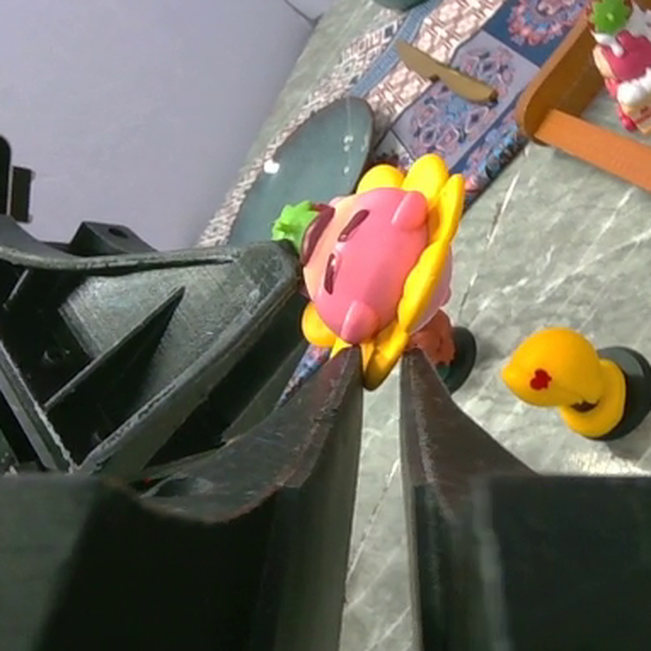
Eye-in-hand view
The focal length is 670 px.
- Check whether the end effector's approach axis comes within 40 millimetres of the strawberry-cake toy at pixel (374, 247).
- yes
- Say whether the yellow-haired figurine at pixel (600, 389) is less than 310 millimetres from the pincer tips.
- yes
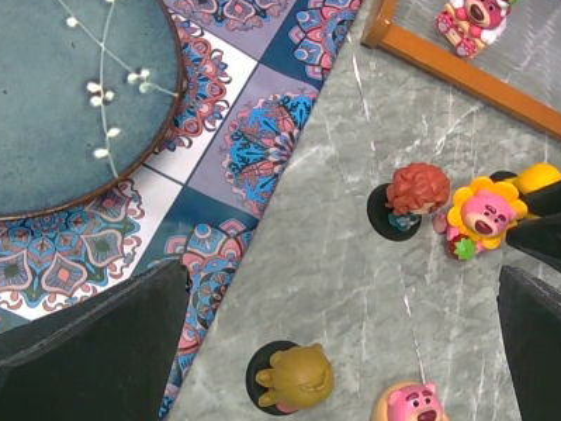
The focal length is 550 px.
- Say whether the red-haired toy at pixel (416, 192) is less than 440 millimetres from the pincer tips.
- yes
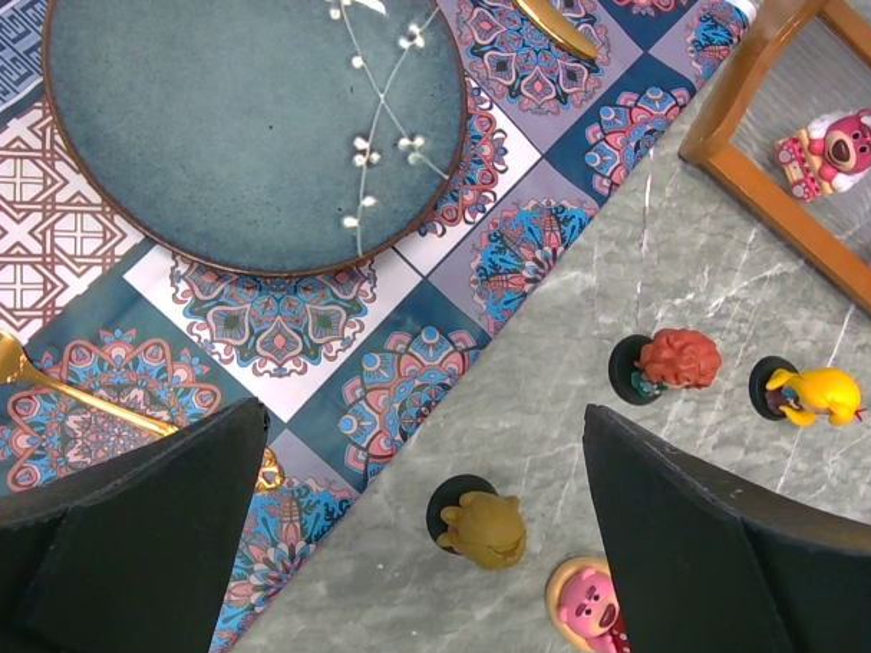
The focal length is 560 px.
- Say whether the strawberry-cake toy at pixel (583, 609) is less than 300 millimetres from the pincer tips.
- yes
